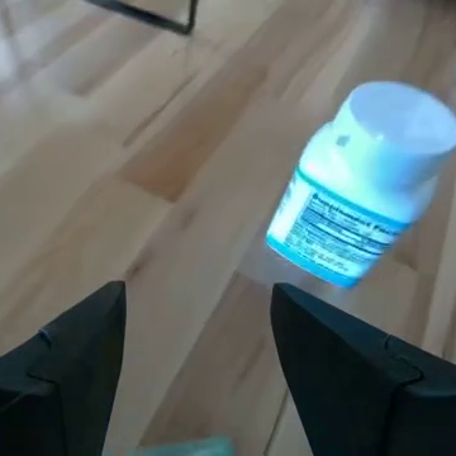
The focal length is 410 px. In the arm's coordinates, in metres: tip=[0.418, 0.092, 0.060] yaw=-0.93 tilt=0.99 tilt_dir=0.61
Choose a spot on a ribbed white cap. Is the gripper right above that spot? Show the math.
Ribbed white cap: pixel (398, 128)
Going straight down, the gripper lands at: (183, 384)
Gap right in the image ≈ 0.066 m
Gap up in the image ≈ 0.060 m
Image right, in the arm's axes = (cos(yaw), sin(yaw)) = (cos(-0.93), sin(-0.93)) = (0.598, -0.802)
Image up, in the arm's axes = (-sin(yaw), cos(yaw)) = (0.802, 0.598)
Move = gap right × image right + gap up × image up = 0.066 × (0.598, -0.802) + 0.060 × (0.802, 0.598) = (0.088, -0.017) m
New position = tip + move = (0.418, 0.092) + (0.088, -0.017) = (0.506, 0.075) m
Length of the move = √(0.088² + (-0.017)²) = 0.090 m
Lined up (within 0.02 m)? 0.090 ≥ 0.02, so no
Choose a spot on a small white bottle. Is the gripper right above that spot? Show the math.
Small white bottle: pixel (361, 188)
Going straight down, the gripper lands at: (183, 384)
Gap right in the image ≈ 0.060 m
Gap up in the image ≈ 0.052 m
Image right, in the arm's axes = (cos(yaw), sin(yaw)) = (cos(-0.93), sin(-0.93)) = (0.598, -0.802)
Image up, in the arm's axes = (-sin(yaw), cos(yaw)) = (0.802, 0.598)
Move = gap right × image right + gap up × image up = 0.060 × (0.598, -0.802) + 0.052 × (0.802, 0.598) = (0.078, -0.017) m
New position = tip + move = (0.418, 0.092) + (0.078, -0.017) = (0.496, 0.075) m
Length of the move = √(0.078² + (-0.017)²) = 0.080 m
Lined up (within 0.02 m)? 0.080 ≥ 0.02, so no
